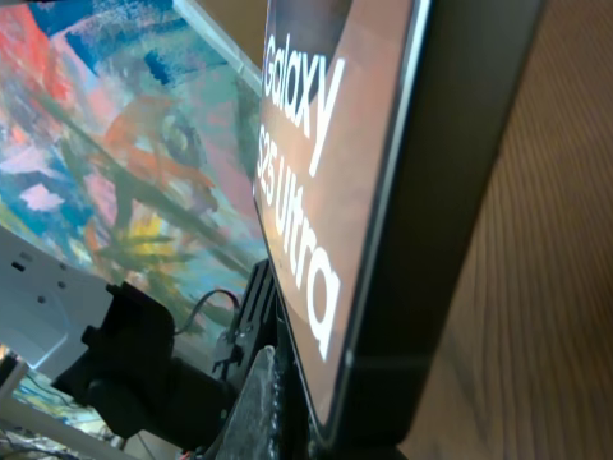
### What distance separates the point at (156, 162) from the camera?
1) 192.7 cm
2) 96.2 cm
2

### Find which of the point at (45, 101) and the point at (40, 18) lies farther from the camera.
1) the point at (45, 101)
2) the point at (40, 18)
1

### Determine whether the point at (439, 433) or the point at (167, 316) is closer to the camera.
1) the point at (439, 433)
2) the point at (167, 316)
1

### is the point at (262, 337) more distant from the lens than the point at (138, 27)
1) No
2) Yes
1

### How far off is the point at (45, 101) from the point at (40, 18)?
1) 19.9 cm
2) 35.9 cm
1

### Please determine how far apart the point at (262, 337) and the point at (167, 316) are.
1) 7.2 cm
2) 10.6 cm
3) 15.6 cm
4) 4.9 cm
2

